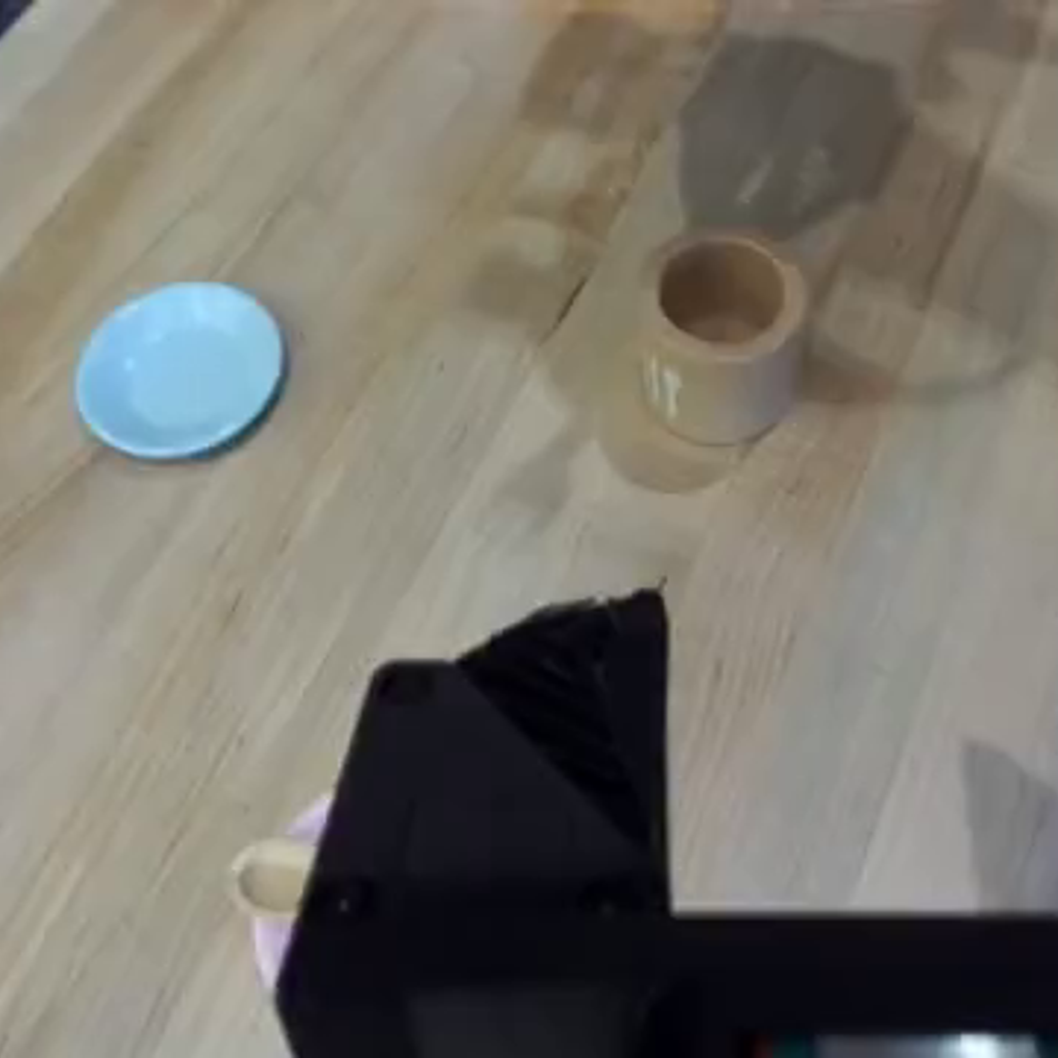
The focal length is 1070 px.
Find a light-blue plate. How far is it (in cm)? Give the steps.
Position in the image: (186, 357)
Edge pixels: (77, 371), (283, 371)
Span in pixels = 283 - 77 = 206 px
Actual span ≈ 8.0 cm
Distance from the camera = focal length × actual span / span in pixels = 1070 × 8.0 / 206 = 41.6 cm
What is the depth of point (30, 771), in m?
0.360
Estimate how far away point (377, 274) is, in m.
0.445
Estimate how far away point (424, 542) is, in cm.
39.3
